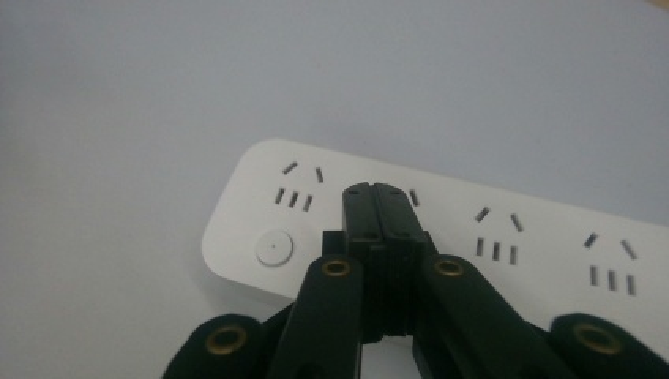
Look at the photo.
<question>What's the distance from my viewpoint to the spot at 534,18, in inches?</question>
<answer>The camera is 9.7 inches from the spot at 534,18.</answer>
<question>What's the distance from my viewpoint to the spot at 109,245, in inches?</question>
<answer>The camera is 6.7 inches from the spot at 109,245.</answer>
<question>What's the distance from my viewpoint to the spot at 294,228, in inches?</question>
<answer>The camera is 5.5 inches from the spot at 294,228.</answer>
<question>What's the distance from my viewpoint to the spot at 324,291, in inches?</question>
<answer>The camera is 2.5 inches from the spot at 324,291.</answer>
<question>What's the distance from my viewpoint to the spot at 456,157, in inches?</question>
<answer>The camera is 7.5 inches from the spot at 456,157.</answer>
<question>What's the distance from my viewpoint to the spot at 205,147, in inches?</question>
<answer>The camera is 7.8 inches from the spot at 205,147.</answer>
